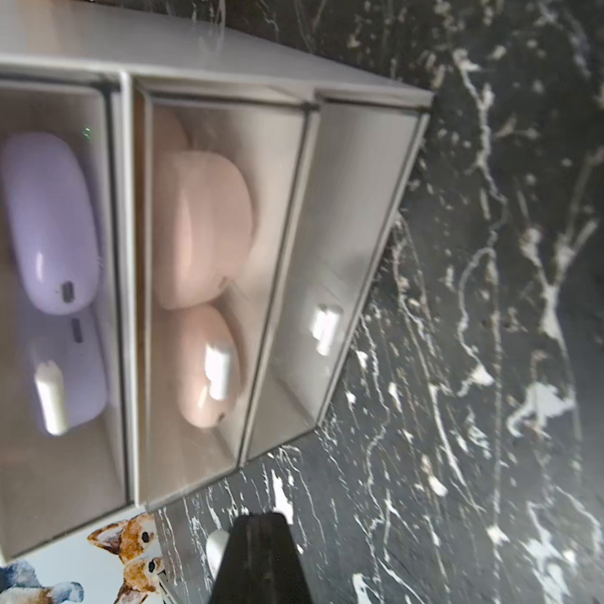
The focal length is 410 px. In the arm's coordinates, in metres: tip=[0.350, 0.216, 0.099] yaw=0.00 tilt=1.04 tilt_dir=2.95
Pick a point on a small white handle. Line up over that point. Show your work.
Small white handle: pixel (219, 360)
Spot straight below the gripper: (478, 425)
Gap right in the image ≈ -0.046 m
Gap up in the image ≈ 0.020 m
Image right, in the arm's axes = (cos(yaw), sin(yaw)) = (cos(0.00), sin(0.00)) = (1.000, 0.000)
Image up, in the arm's axes = (-sin(yaw), cos(yaw)) = (0.000, 1.000)
Move = gap right × image right + gap up × image up = -0.046 × (1.000, 0.000) + 0.020 × (0.000, 1.000) = (-0.046, 0.020) m
Goal = tip + move = (0.350, 0.216) + (-0.046, 0.020) = (0.304, 0.236) m
Distance to move = √((-0.046)² + 0.020²) = 0.050 m
Lined up already (within 0.02 m)? 0.050 ≥ 0.02, so no
